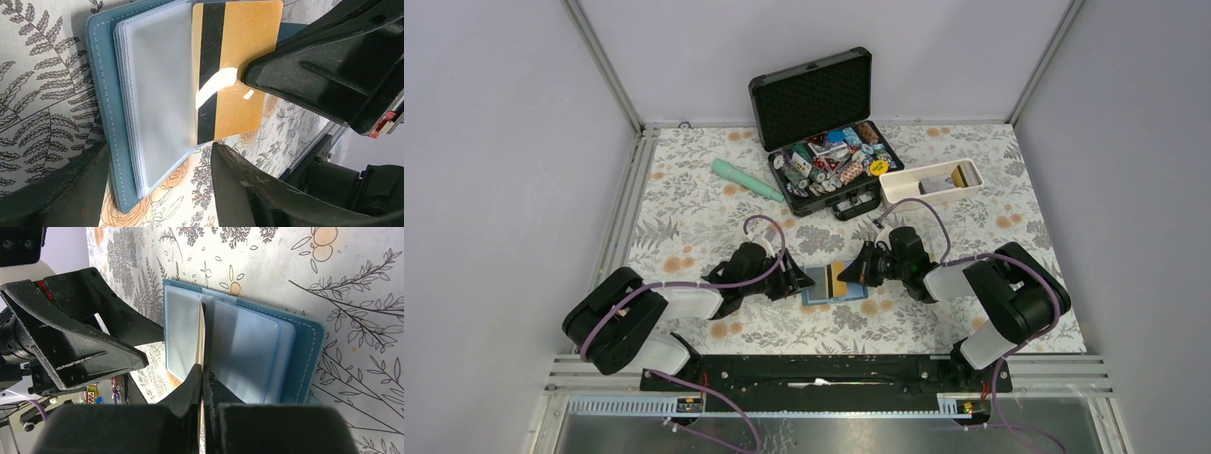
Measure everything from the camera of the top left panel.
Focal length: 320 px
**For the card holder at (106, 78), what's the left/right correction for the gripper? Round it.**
Close to 0.02 m to the left.

